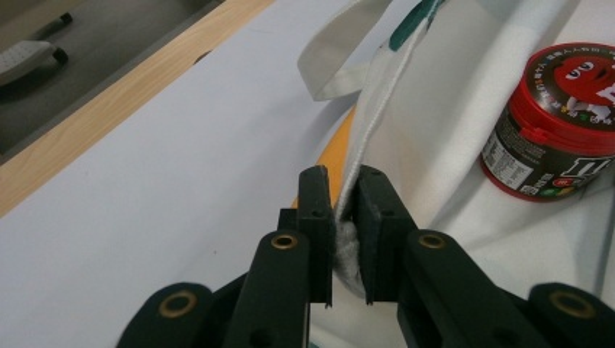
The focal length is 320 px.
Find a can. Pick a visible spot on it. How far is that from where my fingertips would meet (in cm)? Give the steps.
Where the fingertips would meet: at (334, 195), depth ≈ 11.4 cm
Can: at (547, 152), depth ≈ 16.4 cm
Forward = object depth - fingertip depth = 16.4 - 11.4 = 5.0 cm
Right of the fingertips ≈ 11.6 cm
Down from the fingertips ≈ -1.9 cm
Total distance = sqrt(forward^2 + right^2 + down^2) = sqrt(5.0^2 + 11.6^2 + (-1.9)^2) = 12.8 cm
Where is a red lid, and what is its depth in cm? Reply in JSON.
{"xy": [562, 99], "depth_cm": 15.3}
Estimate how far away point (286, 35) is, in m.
0.33
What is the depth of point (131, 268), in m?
0.23
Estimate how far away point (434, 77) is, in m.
0.17
